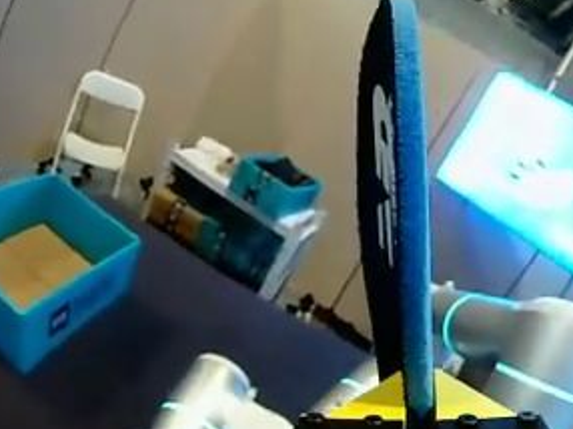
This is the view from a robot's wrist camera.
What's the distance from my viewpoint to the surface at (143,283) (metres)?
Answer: ~0.98 metres.
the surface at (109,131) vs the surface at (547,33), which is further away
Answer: The surface at (547,33).
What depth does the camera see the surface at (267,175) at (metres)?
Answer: ~1.82 metres.
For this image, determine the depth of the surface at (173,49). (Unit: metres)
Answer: ~2.51 metres.
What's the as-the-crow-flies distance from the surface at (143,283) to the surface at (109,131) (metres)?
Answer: ~1.99 metres.
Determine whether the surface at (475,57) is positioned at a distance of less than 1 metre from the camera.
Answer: No.
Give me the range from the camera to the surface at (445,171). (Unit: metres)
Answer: ~1.97 metres.
